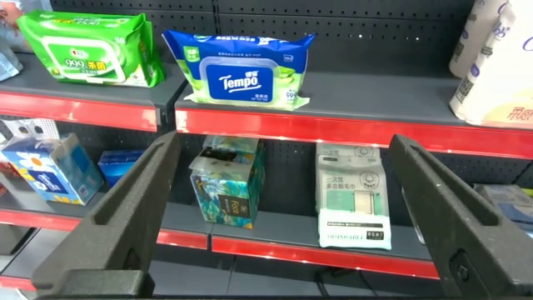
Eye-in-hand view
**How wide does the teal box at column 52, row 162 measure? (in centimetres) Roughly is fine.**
20

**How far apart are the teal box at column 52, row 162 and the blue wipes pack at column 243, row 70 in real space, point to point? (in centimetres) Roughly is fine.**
57

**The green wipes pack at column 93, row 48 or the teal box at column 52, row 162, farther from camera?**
teal box

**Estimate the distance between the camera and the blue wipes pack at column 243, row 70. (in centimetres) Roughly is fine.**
38

